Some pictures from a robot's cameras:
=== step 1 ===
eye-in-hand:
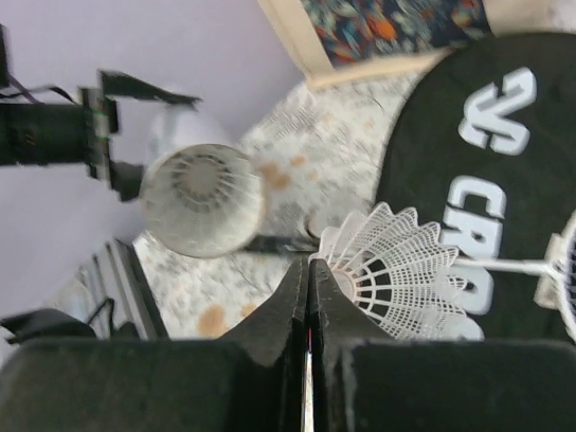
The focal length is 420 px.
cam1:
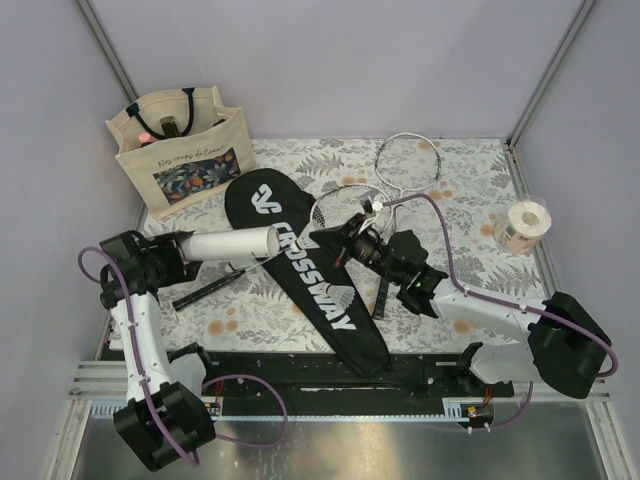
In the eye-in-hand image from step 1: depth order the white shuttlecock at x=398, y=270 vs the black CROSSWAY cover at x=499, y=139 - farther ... black CROSSWAY cover
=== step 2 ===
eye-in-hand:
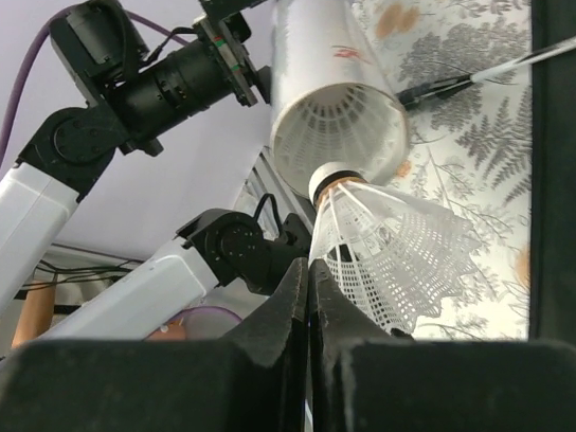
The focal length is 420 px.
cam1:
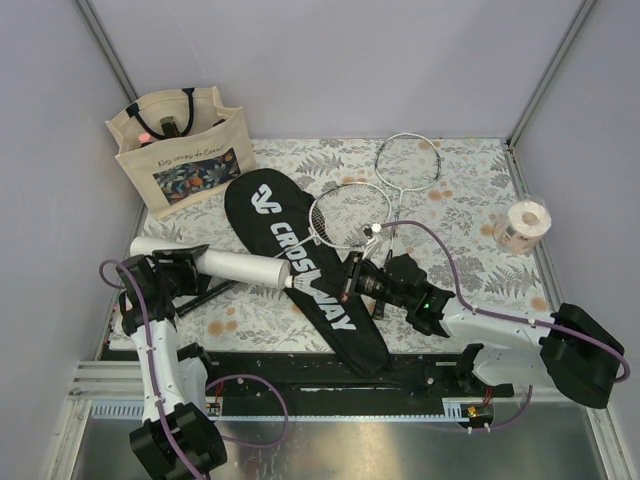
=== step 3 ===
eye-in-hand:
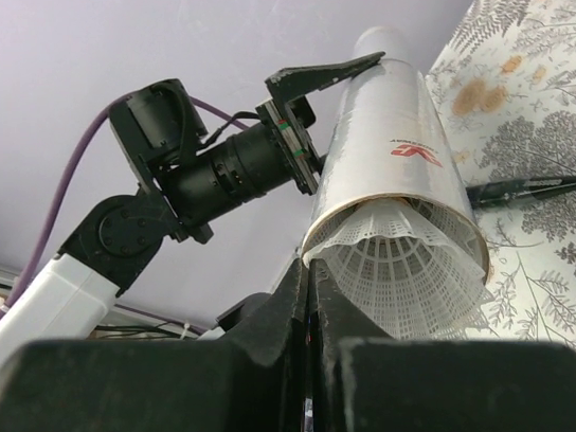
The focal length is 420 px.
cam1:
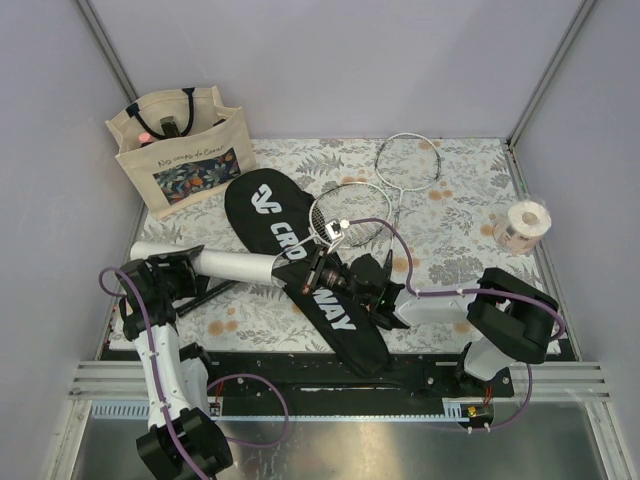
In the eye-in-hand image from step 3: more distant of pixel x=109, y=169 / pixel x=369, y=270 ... pixel x=109, y=169
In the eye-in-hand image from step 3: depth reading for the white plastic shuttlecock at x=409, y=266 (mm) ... 163
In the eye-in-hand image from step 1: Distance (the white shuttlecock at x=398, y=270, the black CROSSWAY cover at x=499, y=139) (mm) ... 300
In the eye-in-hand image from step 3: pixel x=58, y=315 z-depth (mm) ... 308
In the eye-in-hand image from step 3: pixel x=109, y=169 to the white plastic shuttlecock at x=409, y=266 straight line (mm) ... 551
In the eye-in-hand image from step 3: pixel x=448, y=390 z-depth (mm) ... 30
